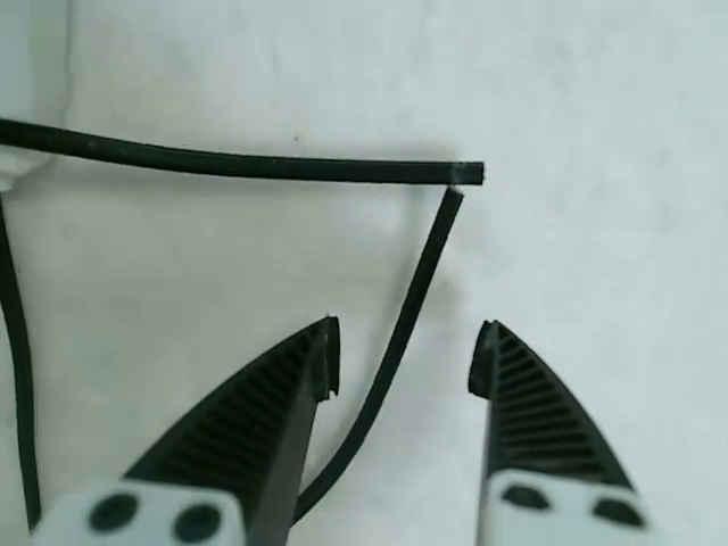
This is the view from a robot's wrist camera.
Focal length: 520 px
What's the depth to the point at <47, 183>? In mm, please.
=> 135 mm.
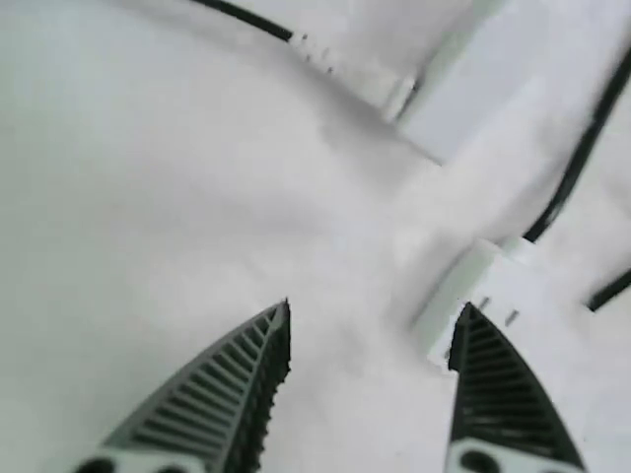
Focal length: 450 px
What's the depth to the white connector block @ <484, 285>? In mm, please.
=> 156 mm.
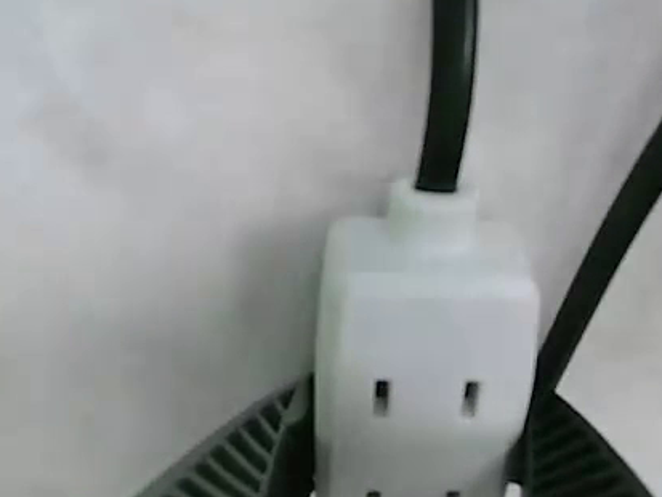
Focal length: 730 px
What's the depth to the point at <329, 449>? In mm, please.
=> 106 mm.
